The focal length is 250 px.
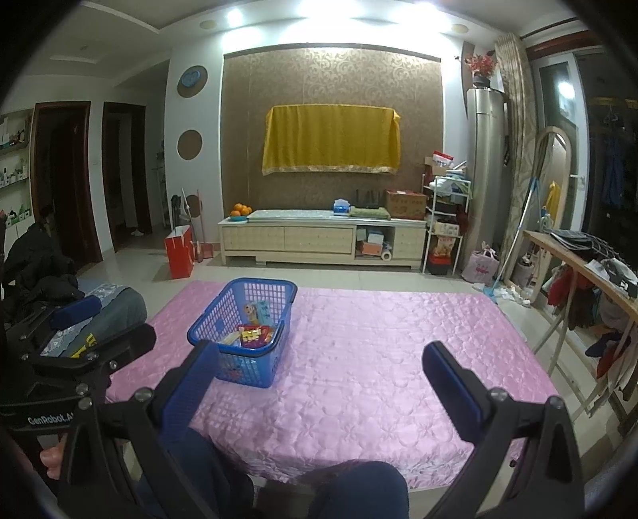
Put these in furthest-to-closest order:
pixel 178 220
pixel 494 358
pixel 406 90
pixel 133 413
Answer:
pixel 178 220 > pixel 406 90 > pixel 494 358 > pixel 133 413

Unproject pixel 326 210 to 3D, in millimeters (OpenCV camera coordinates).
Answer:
(55, -508, 2045)

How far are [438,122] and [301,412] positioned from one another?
2328 millimetres

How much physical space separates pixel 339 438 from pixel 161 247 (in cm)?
290.2

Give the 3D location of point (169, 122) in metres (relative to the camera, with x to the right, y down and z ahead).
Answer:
(-1.518, -1.485, 1.769)

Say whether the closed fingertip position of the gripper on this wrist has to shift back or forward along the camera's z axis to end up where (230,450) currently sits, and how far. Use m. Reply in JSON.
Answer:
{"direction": "forward", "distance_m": 0.185}

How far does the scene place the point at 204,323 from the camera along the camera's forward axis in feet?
1.482

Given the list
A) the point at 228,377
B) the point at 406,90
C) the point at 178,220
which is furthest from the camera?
the point at 178,220

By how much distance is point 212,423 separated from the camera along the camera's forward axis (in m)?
0.349

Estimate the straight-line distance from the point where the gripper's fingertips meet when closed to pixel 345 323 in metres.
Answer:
0.537

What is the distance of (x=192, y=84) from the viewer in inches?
62.78

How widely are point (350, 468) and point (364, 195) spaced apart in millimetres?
2018

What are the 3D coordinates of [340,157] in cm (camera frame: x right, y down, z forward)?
(16.9, -94.1, 187.1)

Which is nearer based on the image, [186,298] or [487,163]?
[186,298]

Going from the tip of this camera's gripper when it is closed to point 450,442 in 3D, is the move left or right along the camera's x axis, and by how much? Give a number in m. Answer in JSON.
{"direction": "right", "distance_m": 0.231}

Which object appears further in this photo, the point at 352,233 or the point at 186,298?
the point at 352,233

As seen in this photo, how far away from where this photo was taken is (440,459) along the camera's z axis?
0.287m

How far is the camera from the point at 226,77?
162.1 centimetres

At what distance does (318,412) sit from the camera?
0.397 meters

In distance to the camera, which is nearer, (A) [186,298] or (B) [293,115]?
(A) [186,298]

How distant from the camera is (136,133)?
240.7 centimetres

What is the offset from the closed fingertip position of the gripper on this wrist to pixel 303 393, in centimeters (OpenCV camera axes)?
(-3.4, 20.6, 30.9)

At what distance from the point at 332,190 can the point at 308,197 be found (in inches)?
8.96

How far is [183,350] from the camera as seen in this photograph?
0.516 meters

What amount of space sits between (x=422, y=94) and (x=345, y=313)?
2098 mm

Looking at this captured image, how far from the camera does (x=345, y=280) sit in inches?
70.83

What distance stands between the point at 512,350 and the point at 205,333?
30.35 inches
